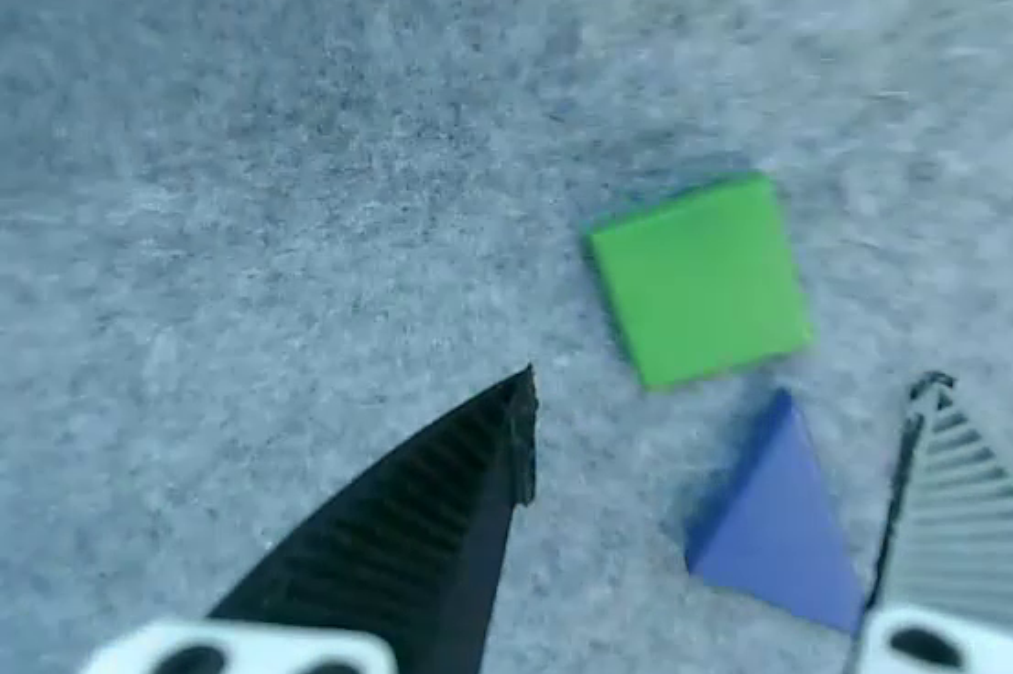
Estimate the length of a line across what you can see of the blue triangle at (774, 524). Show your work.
Actual size ~ 3.3 cm
Edge pixels: (685, 555), (834, 505)
Size in the image = sqrt((834 - 685)**2 + (555 - 505)**2) = 157 px
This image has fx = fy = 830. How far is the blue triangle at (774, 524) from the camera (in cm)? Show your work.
Depth = focal length * actual size / size in the image = 830 * 3.3 / 157 = 17.4 cm
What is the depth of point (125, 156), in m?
0.160
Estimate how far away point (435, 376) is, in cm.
17.4
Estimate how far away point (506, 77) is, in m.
0.152
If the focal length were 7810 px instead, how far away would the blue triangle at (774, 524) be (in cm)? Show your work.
Depth = focal length * actual size / size in the image = 7810 * 3.3 / 157 = 164.2 cm
